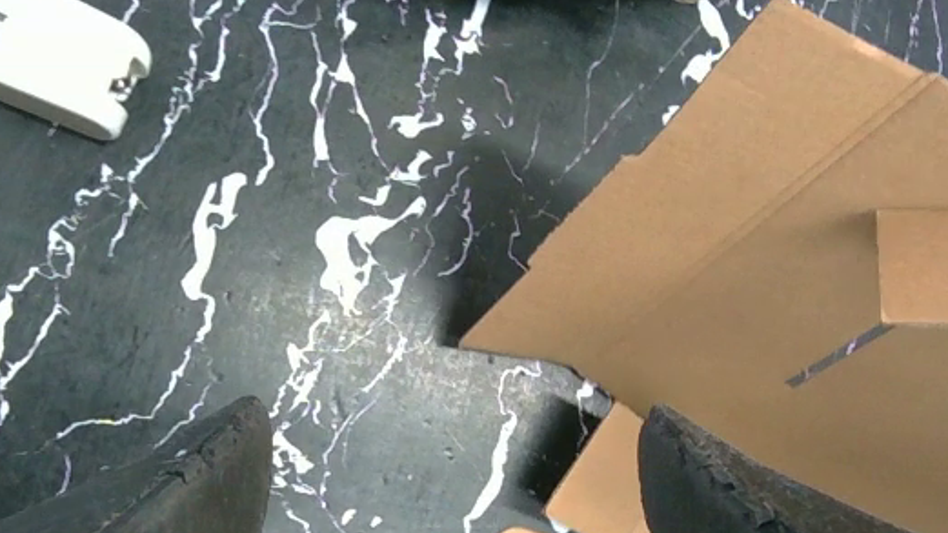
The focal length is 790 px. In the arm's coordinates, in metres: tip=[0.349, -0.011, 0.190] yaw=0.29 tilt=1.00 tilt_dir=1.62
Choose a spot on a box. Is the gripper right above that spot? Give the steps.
Box: pixel (834, 277)
Where the gripper would land: (305, 392)
Gap right in the picture ≈ 0.156 m
Gap up in the picture ≈ 0.040 m
Picture right, in the arm's axes = (cos(yaw), sin(yaw)) = (cos(0.29), sin(0.29)) = (0.958, 0.286)
Picture up, in the arm's axes = (-sin(yaw), cos(yaw)) = (-0.286, 0.958)
Move = gap right * picture right + gap up * picture up = 0.156 * (0.958, 0.286) + 0.040 * (-0.286, 0.958) = (0.138, 0.083) m
Target = tip + move = (0.349, -0.011) + (0.138, 0.083) = (0.487, 0.072) m
Distance to move = sqrt(0.138^2 + 0.083^2) = 0.161 m
Lined up (within 0.02 m)? 0.161 >= 0.02, so no
